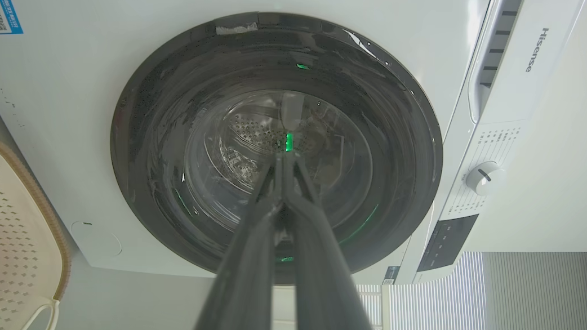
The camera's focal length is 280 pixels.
Say which is nearer to the lens: the surface at (225,21) or the surface at (537,81).
The surface at (225,21).
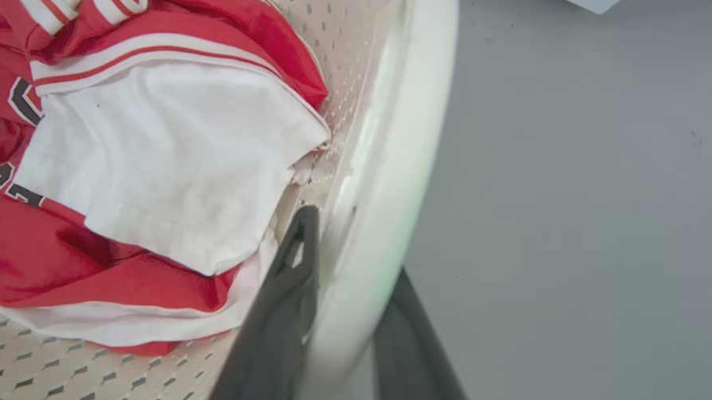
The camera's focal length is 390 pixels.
Say which is nearer to the lens: the surface at (221,59) or the surface at (534,336).
The surface at (221,59).
